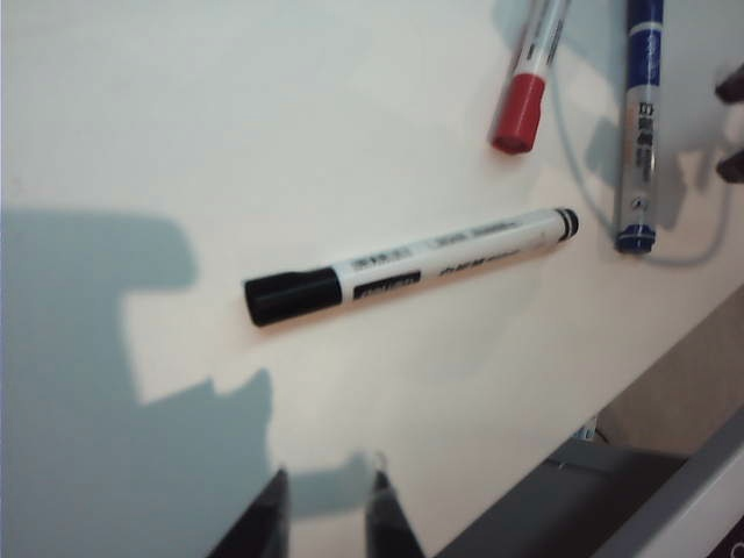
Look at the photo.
Along the tool axis, the black-capped marker sits beyond the tool tip by 0.109 m.
Measured left/right from the fingertips, the black-capped marker sits 0.018 m to the right.
